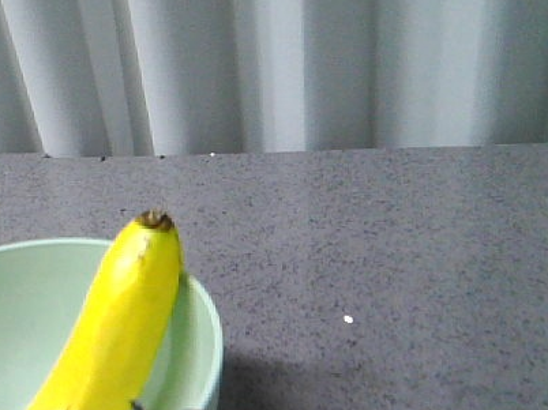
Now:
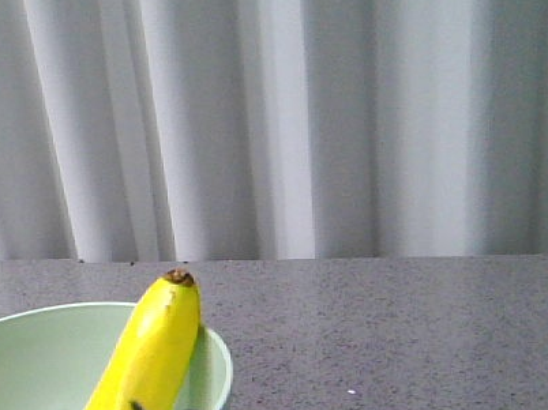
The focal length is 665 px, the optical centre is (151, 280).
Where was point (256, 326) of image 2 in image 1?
[243, 237]
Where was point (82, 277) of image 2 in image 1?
[48, 176]
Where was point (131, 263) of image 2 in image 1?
[102, 158]
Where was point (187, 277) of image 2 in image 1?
[164, 219]
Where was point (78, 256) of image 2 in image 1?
[43, 150]
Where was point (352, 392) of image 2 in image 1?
[349, 320]
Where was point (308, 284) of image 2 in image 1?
[299, 183]
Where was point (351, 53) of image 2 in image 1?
out of view
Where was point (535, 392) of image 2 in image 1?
out of view
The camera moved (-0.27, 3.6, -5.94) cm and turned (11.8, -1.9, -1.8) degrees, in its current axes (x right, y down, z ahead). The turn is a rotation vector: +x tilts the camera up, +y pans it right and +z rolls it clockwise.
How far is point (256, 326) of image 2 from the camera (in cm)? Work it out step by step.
Match in image 1: (243, 237)
Lens distortion: small
With the camera's turn undone = (243, 237) rotated by (-11.8, 1.9, 1.8) degrees = (266, 378)
Parallax in y = 378 − 326 = 52 px
Pixels from centre = 378 − 280 = 98 px
Depth = (focal length × move down − pixels from centre × move ahead) / parallax = (665 × 3.6 − 98 × (-5.94)) / 52 = (2394 − (-582.12)) / 52 = 2976.12 / 52 = 57.2 cm
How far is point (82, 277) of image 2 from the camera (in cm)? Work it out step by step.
Match in image 1: (48, 176)
Lens distortion: small
With the camera's turn undone = (48, 176) rotated by (-11.8, 1.9, 1.8) degrees = (73, 311)
Parallax in y = 311 − 277 = 34 px
Pixels from centre = 311 − 280 = 31 px
Depth = (focal length × move down − pixels from centre × move ahead) / parallax = (665 × 3.6 − 31 × (-5.94)) / 34 = (2394 − (-184.14)) / 34 = 2578.14 / 34 = 75.8 cm
